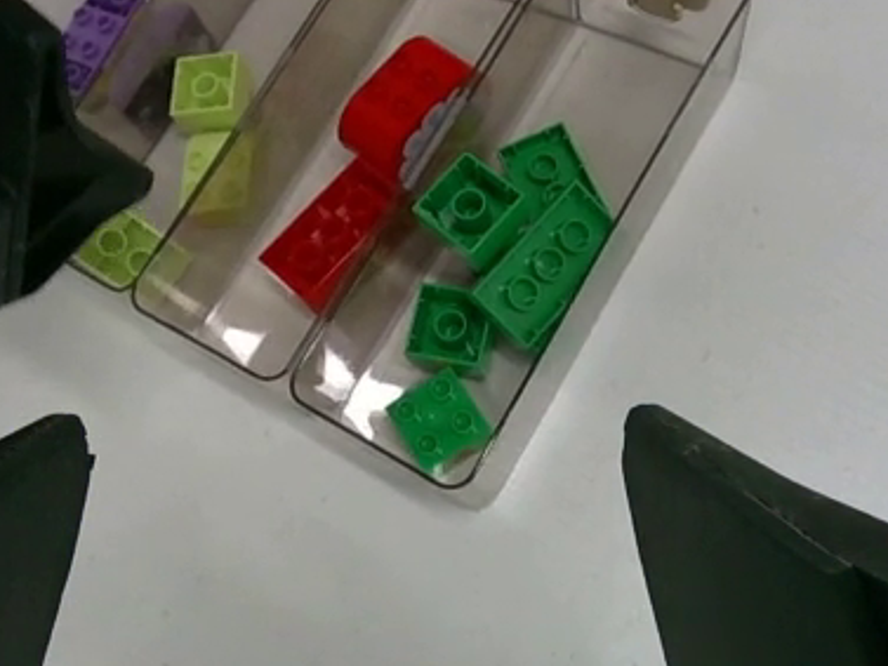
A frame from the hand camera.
How far forward along the tool axis does the red lego located at (316, 250) sit relative to the gripper's fingertips?
19.1 centimeters.
To center the gripper on the red lego located at (316, 250), go left or right?
Left.
The green studded plastic brick located at (436, 420) is to the right of the end effector, true?
Yes.
